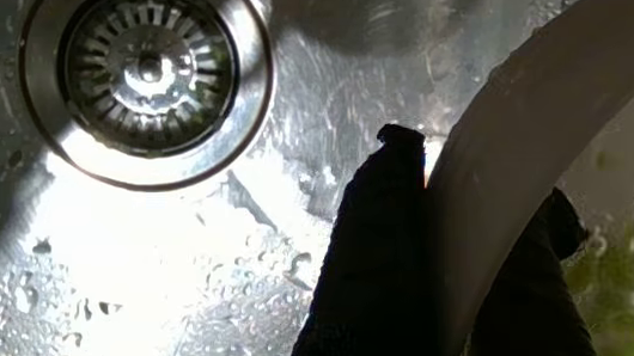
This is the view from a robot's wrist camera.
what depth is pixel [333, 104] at 16.7 inches.
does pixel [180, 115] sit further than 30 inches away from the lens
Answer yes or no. No.
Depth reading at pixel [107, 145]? 16.0 inches.
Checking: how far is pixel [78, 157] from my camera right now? 16.0 inches.
